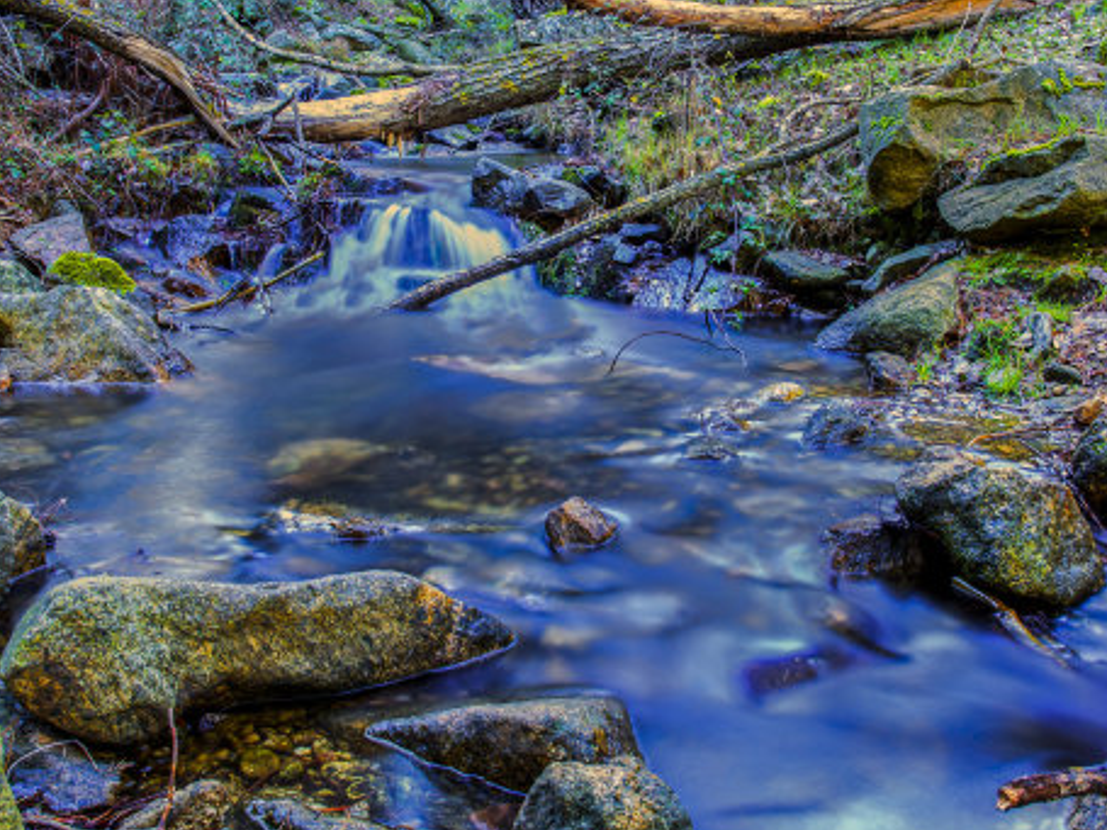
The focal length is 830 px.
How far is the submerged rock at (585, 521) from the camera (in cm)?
376.7
